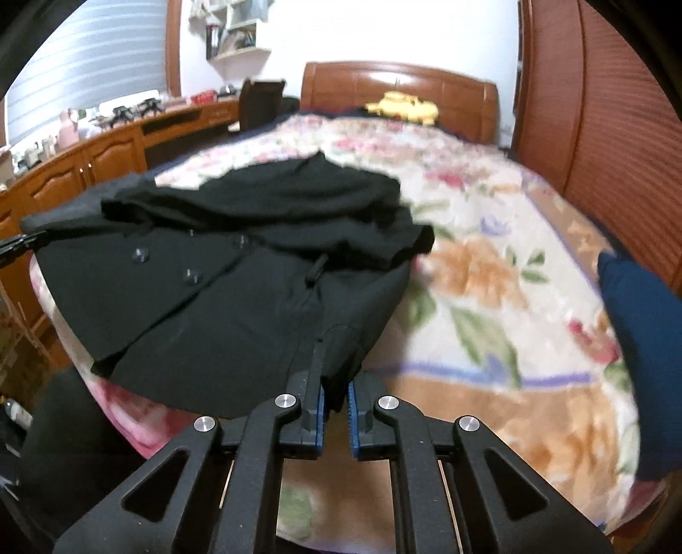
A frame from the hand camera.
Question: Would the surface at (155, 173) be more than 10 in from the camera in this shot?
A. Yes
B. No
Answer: A.

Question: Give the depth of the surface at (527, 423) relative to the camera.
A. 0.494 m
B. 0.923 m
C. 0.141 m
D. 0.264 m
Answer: C.

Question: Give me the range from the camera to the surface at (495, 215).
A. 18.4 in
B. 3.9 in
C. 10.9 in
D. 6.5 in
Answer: A.

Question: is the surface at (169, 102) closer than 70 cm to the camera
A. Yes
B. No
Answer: B.

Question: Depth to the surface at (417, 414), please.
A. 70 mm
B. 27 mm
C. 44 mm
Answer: A.

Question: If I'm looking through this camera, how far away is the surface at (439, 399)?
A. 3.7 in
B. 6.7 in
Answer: B.

